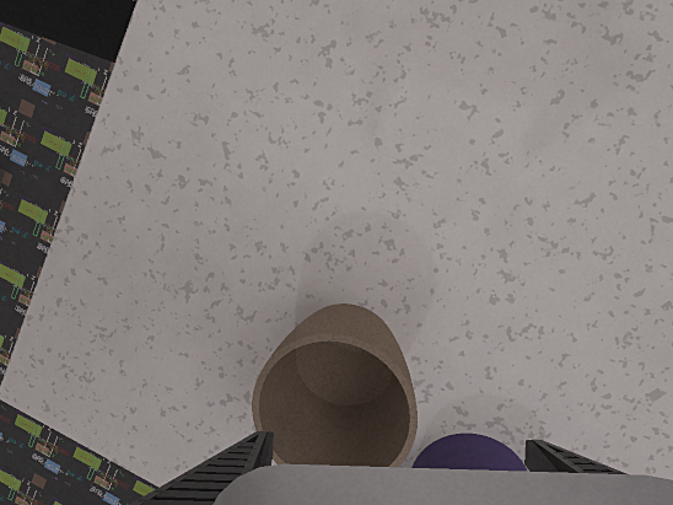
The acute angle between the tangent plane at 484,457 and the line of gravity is 0 degrees.
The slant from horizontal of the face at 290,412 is 84 degrees.
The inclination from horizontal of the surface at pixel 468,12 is 0 degrees.
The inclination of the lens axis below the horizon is 76 degrees.
